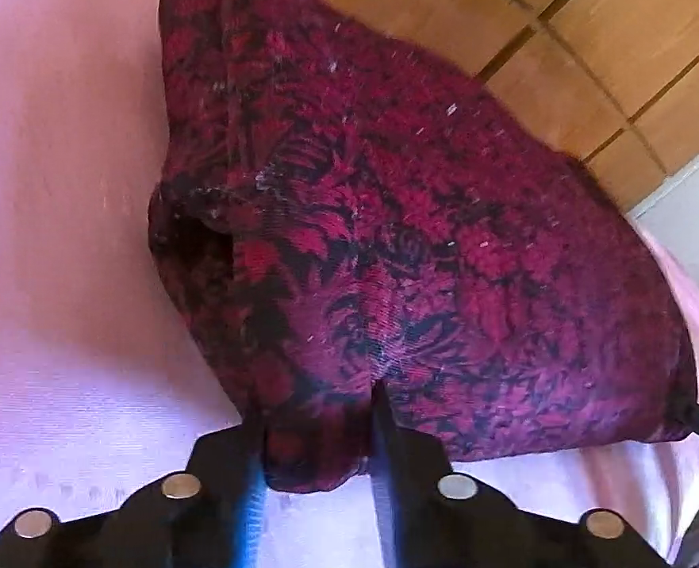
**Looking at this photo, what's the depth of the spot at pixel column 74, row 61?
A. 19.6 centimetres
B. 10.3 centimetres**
A.

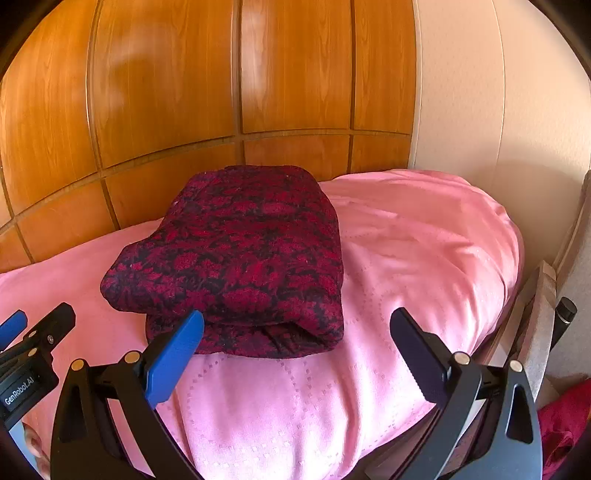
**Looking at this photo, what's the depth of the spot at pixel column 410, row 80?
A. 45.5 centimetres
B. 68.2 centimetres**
B.

